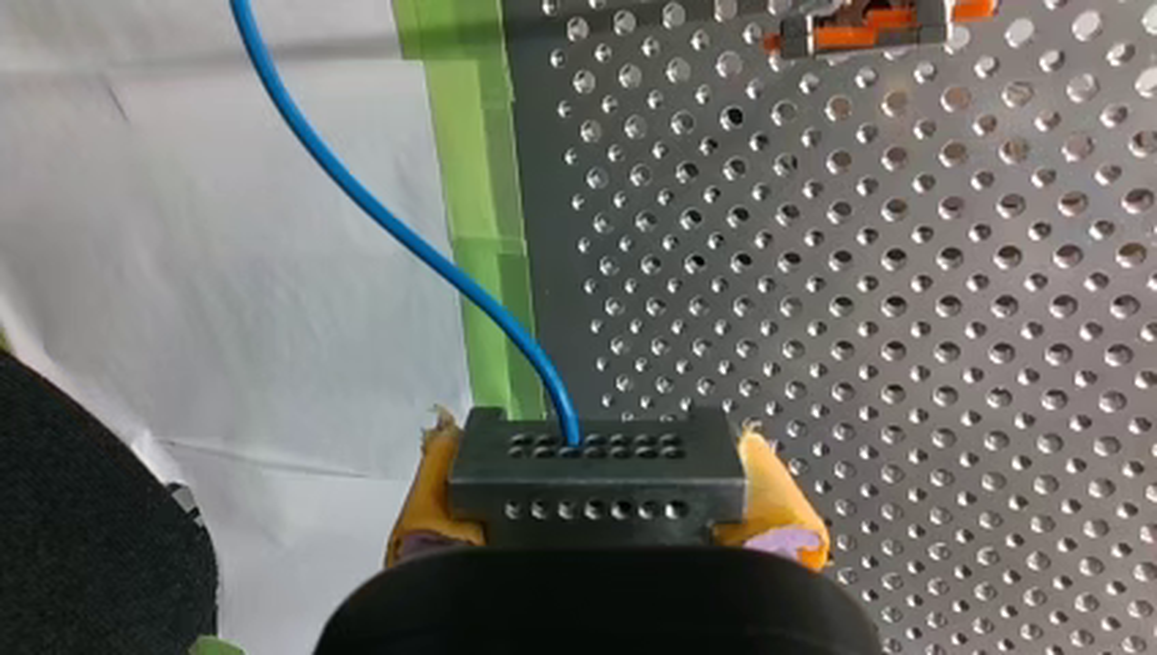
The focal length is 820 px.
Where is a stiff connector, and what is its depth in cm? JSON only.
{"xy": [601, 462], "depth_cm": 11.7}
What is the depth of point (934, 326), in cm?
33.3
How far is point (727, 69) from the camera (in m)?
0.320
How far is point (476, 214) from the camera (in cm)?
38.6
